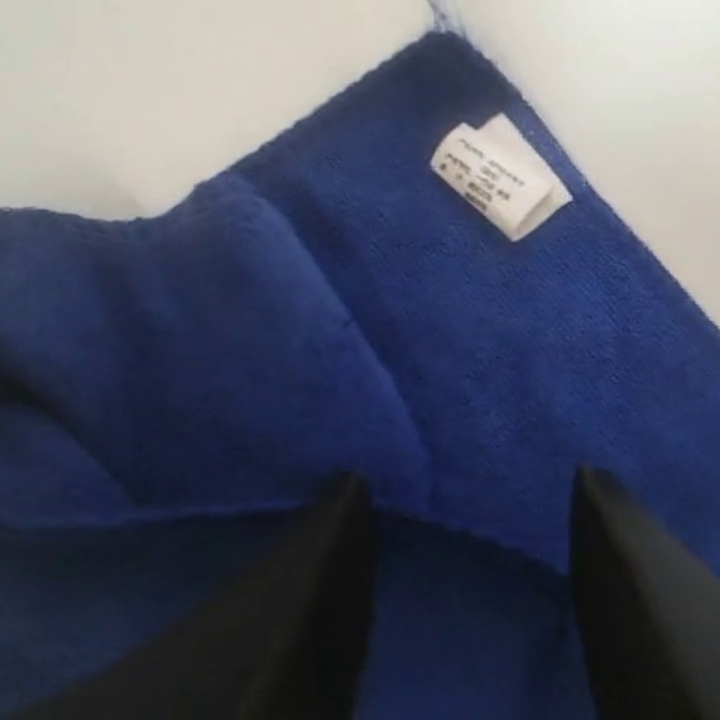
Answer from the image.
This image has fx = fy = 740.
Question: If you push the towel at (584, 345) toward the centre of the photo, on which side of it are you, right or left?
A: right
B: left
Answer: A

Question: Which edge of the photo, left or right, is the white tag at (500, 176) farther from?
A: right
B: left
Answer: B

